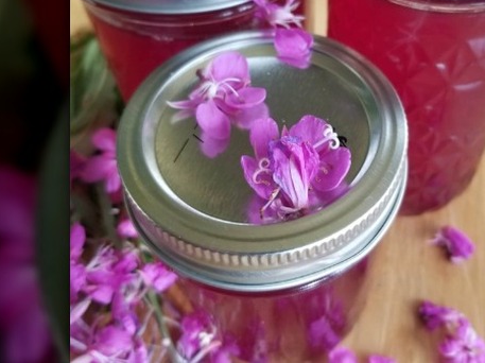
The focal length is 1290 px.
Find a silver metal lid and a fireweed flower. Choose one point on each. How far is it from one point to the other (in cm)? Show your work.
Silver metal lid: pixel (220, 190), depth ≈ 32.1 cm
Fireweed flower: pixel (294, 165), depth ≈ 31.7 cm
Difference across the image ≈ 2.0 cm
Depth difference = 32.1 − 31.7 = 0.4 cm
Straight-line distance = √(difference across the image² + depth difference²) = √(2.0² + 0.4²) = 2.0 cm
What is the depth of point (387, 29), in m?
0.36
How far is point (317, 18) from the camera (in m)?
0.40
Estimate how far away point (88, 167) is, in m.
0.36
